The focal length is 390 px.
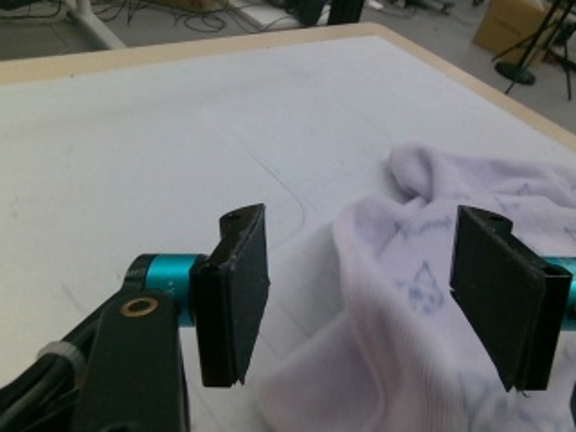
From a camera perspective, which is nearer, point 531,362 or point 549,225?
point 531,362

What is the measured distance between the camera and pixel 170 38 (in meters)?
1.841

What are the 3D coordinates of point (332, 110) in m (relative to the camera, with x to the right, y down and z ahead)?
(0.042, -0.100, 0.368)

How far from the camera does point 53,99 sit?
0.304 metres

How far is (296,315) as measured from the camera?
0.209 meters

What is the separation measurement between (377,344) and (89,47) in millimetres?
1856

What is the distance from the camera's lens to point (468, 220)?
9.3 centimetres

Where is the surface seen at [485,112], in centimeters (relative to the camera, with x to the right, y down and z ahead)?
(22.8, -12.0, 43.1)

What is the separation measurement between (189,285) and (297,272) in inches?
6.15

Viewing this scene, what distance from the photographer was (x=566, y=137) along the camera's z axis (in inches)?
17.93

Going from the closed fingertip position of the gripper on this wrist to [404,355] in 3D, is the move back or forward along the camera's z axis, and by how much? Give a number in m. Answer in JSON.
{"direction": "forward", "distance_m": 0.031}

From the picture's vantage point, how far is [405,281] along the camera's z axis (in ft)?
0.649

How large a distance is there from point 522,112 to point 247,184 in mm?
420

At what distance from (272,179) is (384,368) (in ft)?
0.544

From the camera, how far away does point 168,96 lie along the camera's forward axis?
1.099ft

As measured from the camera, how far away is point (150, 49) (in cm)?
42.6

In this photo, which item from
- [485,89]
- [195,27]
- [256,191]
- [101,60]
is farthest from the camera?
[195,27]

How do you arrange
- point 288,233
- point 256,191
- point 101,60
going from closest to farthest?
point 288,233, point 256,191, point 101,60

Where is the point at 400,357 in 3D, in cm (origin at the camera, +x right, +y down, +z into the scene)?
(4.3, 5.4, 14.6)

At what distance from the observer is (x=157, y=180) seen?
0.263 meters

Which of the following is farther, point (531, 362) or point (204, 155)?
point (204, 155)

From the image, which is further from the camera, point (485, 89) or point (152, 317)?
point (485, 89)

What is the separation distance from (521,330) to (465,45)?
3037 mm

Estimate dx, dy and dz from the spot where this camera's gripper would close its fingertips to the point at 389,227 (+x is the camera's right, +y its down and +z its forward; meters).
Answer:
(0.042, 0.000, 0.120)

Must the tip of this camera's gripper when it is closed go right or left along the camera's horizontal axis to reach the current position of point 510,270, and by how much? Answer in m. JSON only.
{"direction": "right", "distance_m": 0.025}

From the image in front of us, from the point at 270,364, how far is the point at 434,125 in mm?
303

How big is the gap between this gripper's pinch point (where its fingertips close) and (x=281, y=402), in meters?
0.094
